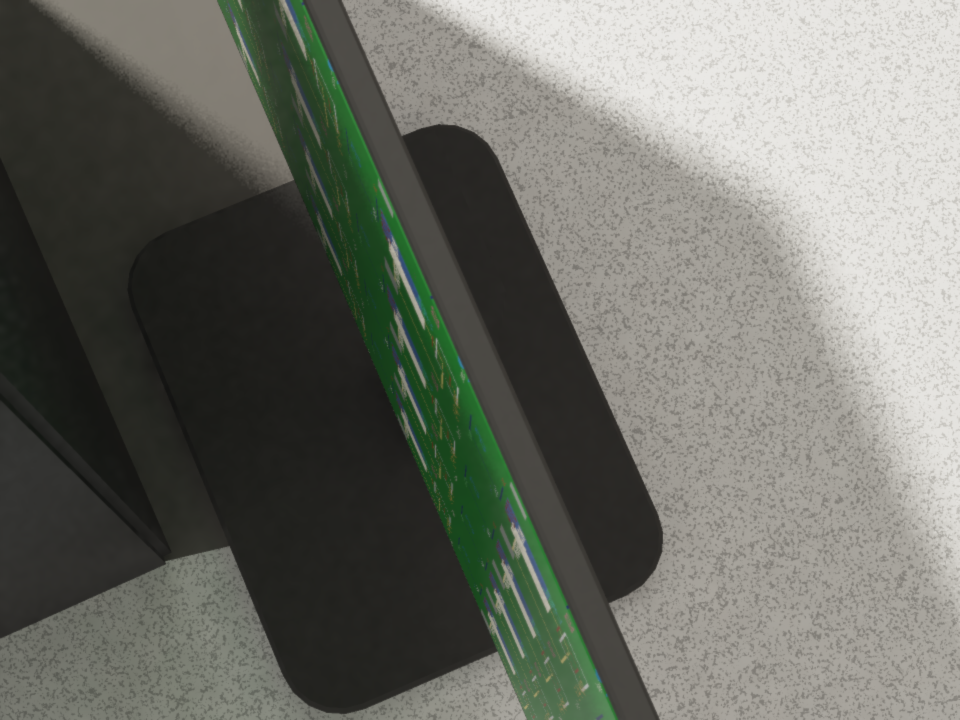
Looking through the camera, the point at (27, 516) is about 0.73 m away.
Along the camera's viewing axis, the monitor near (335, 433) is 0.94 m out.
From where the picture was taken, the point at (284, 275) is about 0.96 m away.
